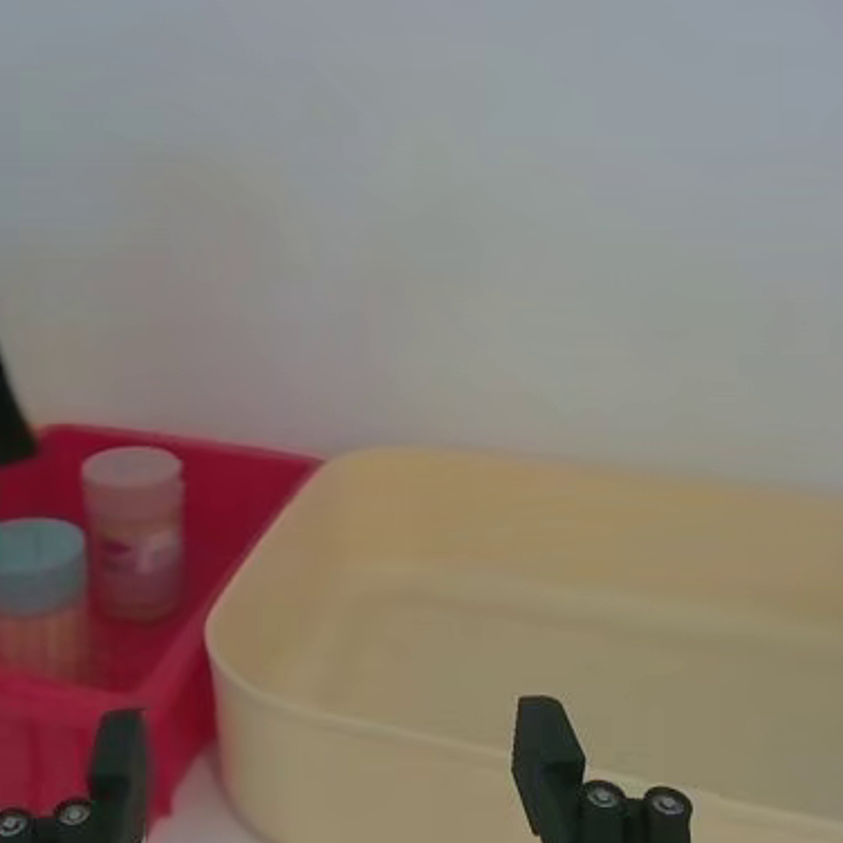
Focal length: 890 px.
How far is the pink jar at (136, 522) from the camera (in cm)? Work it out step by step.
Physical size ≈ 8.9 cm
Edges: (130, 448), (146, 620)
Apparent size = sqrt((146 - 130)^2 + (620 - 448)^2) = 173 px
Depth = focal length * physical size / apparent size = 890 * 8.9 / 173 = 45.8 cm
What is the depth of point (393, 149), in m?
0.466
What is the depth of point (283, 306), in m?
0.517
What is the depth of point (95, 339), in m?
0.560
